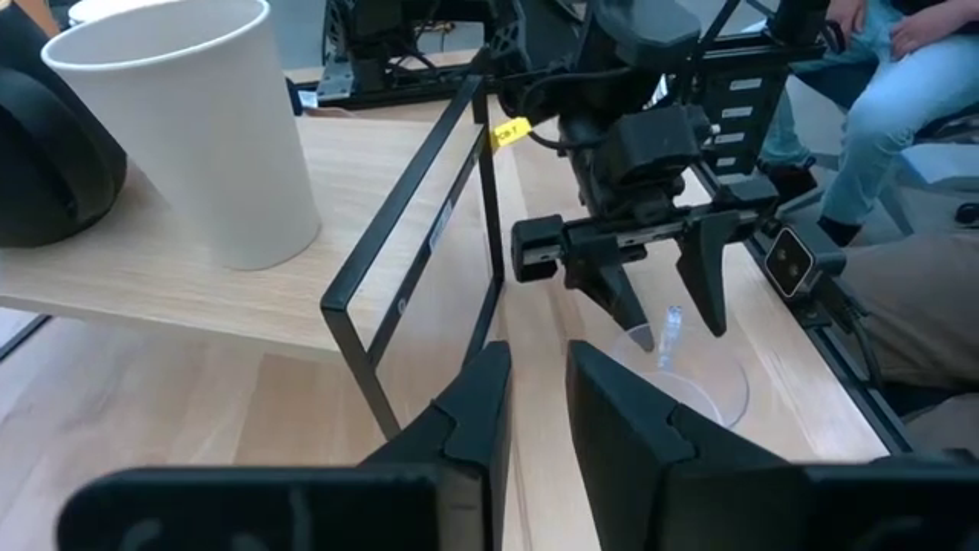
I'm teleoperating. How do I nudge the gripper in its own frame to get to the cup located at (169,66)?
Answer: left: 12.1 cm / up: 6.7 cm / forward: 8.5 cm
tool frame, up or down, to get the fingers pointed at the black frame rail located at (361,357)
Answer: down
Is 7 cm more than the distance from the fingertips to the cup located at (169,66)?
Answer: no
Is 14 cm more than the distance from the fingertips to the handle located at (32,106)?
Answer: no
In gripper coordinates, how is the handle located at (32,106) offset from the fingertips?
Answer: left: 20.7 cm / up: 5.4 cm / forward: 12.5 cm
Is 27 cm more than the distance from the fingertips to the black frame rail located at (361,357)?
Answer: yes
